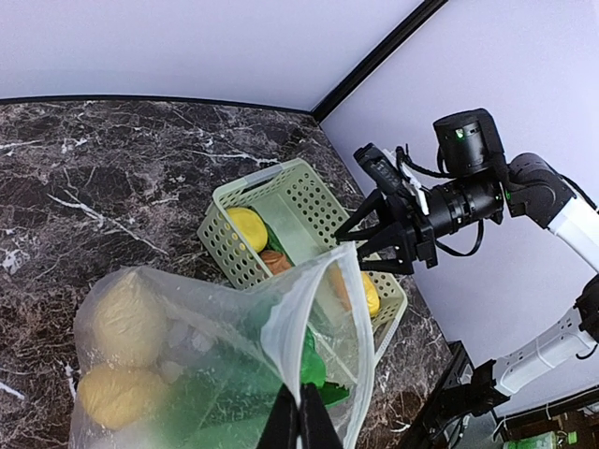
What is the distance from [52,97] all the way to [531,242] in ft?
3.15

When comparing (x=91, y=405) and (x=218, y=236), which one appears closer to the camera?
(x=91, y=405)

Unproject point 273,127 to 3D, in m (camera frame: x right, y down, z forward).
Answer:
(-0.038, -0.211, 0.671)

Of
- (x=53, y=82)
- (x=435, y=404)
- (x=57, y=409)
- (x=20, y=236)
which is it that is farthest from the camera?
(x=435, y=404)

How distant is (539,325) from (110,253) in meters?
0.85

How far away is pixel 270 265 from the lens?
40.0cm

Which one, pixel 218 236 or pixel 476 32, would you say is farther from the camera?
pixel 476 32

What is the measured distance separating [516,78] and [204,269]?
0.73 meters

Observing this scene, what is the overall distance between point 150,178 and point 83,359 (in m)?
0.26

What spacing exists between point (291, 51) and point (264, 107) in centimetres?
15.4

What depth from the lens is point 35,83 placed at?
13.50 inches

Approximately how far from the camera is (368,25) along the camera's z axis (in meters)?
0.63

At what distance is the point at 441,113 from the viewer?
0.67m

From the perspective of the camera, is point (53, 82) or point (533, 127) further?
point (533, 127)

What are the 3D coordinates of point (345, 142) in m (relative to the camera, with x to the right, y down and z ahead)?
(0.151, -0.230, 0.862)

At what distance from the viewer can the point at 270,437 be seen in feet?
0.21

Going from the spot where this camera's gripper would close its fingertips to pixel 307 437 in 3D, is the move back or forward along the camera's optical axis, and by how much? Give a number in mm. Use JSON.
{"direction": "back", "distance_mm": 29}

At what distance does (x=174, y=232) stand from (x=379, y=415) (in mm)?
419

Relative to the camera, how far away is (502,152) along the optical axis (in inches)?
11.41

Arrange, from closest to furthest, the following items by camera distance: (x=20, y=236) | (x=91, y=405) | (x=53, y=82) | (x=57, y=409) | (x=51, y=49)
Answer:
(x=91, y=405)
(x=57, y=409)
(x=20, y=236)
(x=51, y=49)
(x=53, y=82)

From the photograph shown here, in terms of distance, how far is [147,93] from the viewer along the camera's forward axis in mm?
506

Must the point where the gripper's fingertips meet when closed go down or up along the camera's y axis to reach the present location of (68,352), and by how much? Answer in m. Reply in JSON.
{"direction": "down", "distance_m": 0.071}

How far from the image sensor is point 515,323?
2.027ft

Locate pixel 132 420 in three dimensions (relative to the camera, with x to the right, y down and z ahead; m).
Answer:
(-0.115, 0.140, 0.182)

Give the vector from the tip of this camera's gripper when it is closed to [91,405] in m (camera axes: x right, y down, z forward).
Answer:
(-0.150, 0.078, 0.086)

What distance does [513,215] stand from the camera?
0.30 m

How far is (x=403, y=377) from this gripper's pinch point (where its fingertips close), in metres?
0.53
